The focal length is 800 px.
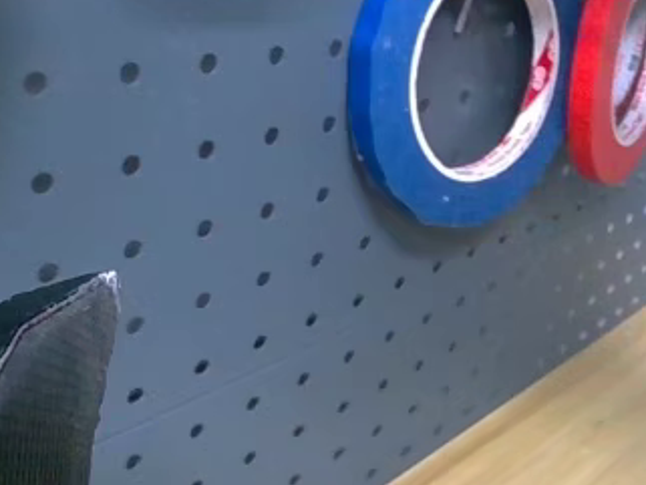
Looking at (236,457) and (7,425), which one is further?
(236,457)

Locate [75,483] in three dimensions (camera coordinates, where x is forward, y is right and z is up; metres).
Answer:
(0.088, -0.028, -0.027)

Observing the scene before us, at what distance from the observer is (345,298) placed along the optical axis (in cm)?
29.7

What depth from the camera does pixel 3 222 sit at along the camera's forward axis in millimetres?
190

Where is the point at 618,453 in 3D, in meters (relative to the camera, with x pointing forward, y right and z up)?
(0.406, 0.151, -0.109)

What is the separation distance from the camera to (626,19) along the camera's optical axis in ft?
1.080

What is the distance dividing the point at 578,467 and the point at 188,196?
0.269m

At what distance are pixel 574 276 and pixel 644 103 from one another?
0.361ft

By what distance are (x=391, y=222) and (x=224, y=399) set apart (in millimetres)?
90

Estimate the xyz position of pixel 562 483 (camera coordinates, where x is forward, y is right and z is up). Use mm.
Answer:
(385, 116, -118)

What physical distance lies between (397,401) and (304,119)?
158 mm

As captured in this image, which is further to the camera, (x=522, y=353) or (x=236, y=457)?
(x=522, y=353)

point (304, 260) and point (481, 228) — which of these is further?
point (481, 228)

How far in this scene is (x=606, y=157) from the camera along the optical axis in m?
0.353

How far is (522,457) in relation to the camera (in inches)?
15.72

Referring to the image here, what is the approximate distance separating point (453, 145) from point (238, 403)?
0.418ft

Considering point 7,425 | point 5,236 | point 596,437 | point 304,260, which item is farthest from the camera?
point 596,437

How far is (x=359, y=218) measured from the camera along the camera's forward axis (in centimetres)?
28.5

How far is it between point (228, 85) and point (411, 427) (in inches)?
8.29

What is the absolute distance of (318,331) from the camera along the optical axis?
0.293 m

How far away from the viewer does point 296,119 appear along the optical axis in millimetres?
247

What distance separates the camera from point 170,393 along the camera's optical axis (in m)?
0.251

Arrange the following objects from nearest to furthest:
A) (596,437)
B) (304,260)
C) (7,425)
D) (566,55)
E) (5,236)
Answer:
(7,425) < (5,236) < (304,260) < (566,55) < (596,437)
